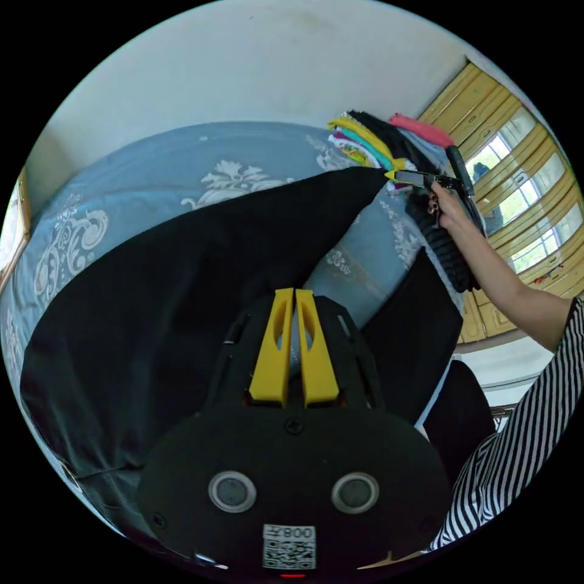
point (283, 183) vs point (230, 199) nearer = point (230, 199)
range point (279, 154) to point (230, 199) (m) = 0.26
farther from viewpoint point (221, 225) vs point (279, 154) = point (279, 154)
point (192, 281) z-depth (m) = 0.21
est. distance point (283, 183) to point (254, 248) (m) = 0.20
